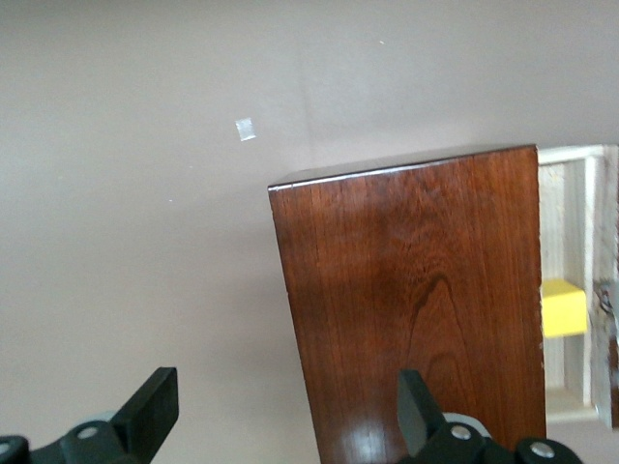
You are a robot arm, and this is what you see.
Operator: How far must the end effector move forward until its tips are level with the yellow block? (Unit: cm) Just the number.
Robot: 24.8
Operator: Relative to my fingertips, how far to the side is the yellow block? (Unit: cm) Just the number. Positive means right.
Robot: +29.0
